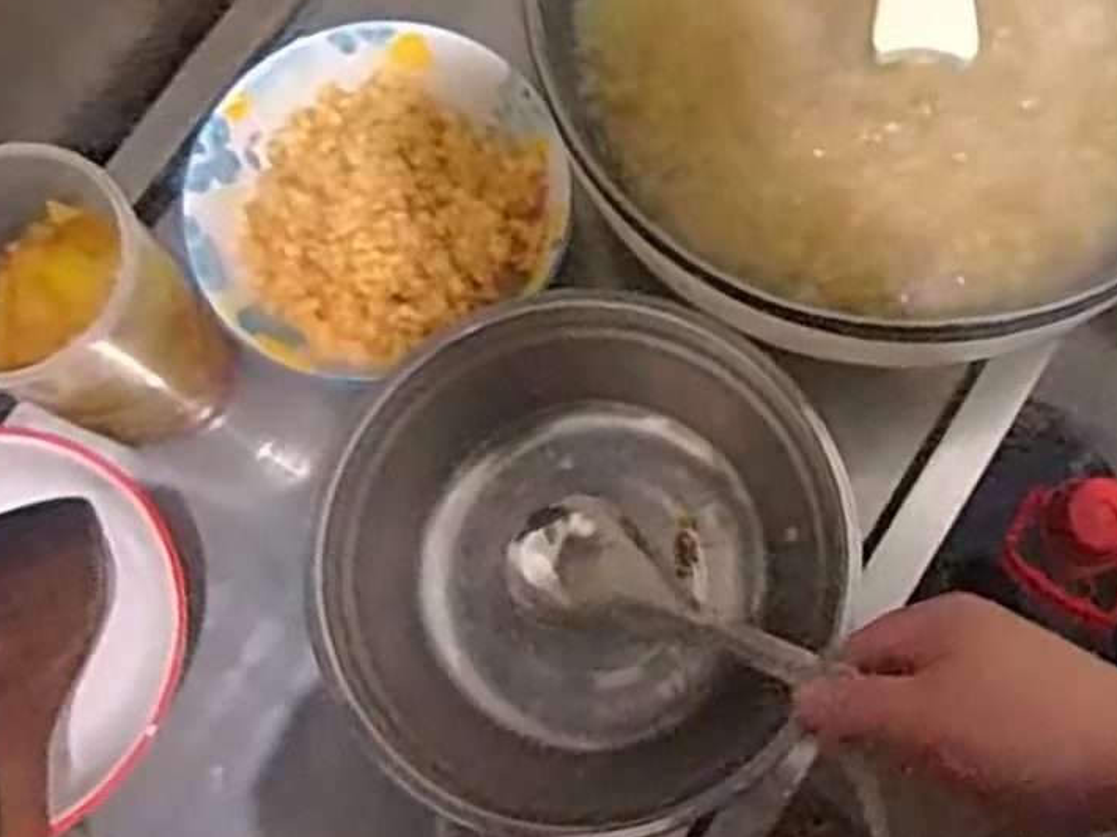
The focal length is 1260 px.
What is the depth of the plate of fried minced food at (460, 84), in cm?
59.1
